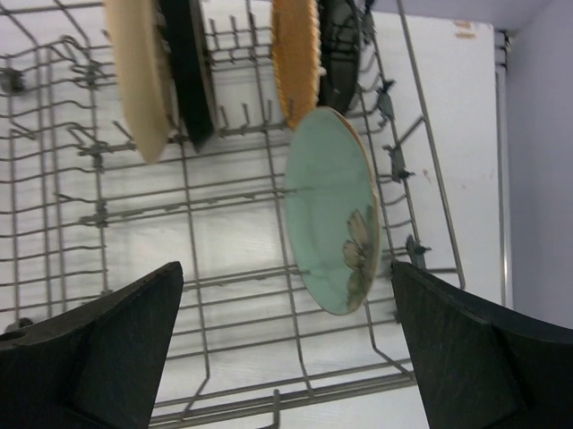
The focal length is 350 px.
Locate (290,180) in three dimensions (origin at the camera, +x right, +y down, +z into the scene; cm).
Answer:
(-0.1, -4.3, 41.8)

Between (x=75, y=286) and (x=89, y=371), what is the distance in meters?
0.419

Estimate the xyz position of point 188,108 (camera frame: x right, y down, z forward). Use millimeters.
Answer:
(-90, -96, 309)

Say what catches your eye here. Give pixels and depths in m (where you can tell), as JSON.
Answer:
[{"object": "grey wire dish rack", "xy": [206, 314]}, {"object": "orange-tan plate", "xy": [295, 54], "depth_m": 0.369}, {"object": "cream plate", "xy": [139, 71], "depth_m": 0.288}, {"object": "mint green plate", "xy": [327, 214], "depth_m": 0.359}, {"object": "dark brown plate", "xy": [188, 71], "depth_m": 0.291}]

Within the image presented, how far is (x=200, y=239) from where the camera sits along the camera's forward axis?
17.68 inches

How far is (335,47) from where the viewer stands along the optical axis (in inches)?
14.09

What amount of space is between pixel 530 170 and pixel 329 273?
34.4 centimetres

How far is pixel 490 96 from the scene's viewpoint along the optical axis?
514 mm

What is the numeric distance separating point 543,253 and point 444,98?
0.819 ft

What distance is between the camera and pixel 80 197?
0.453m

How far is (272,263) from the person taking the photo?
1.466 ft

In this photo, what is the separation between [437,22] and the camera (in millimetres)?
531

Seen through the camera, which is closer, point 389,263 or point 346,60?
point 346,60

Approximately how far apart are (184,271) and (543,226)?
0.468 m

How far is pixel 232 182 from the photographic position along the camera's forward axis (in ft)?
1.513

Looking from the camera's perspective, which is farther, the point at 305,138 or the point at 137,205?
the point at 137,205

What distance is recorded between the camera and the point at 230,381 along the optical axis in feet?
1.393

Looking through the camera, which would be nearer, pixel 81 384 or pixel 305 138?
pixel 81 384
